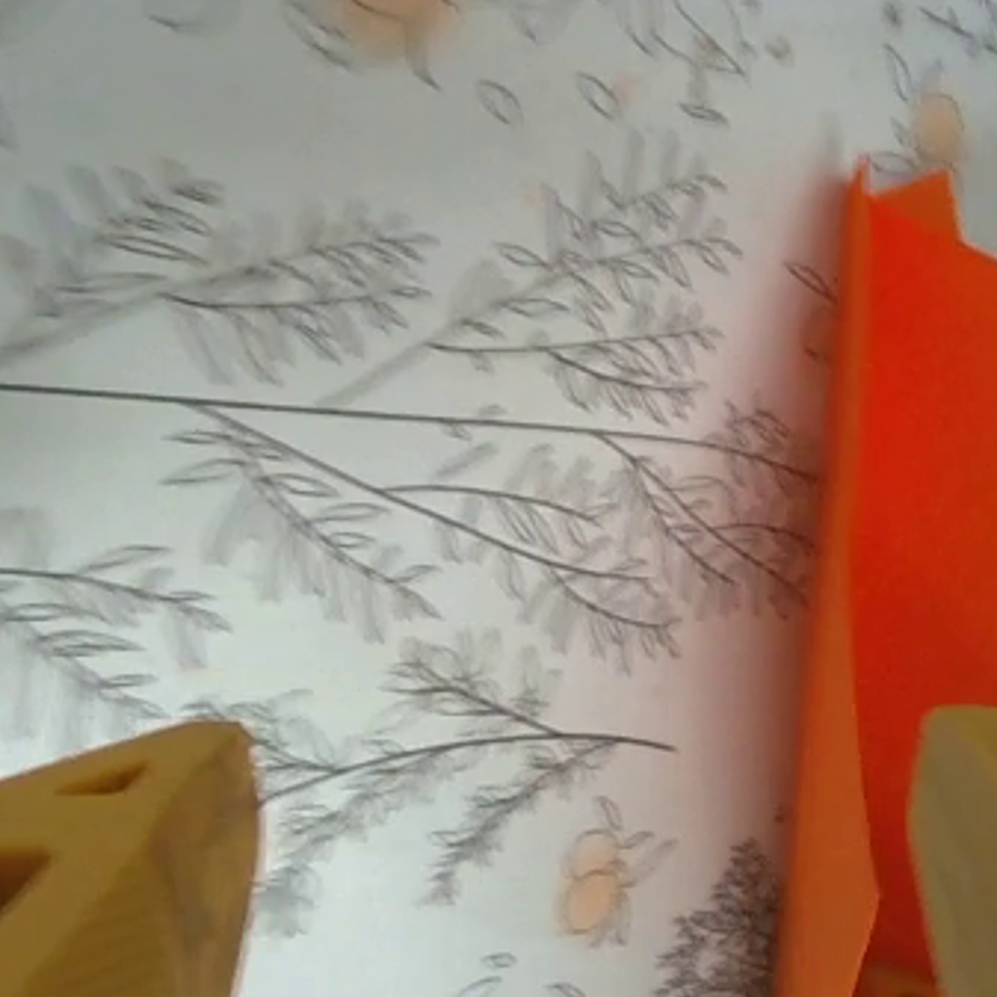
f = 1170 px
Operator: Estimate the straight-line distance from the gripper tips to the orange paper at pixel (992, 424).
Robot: 113 mm
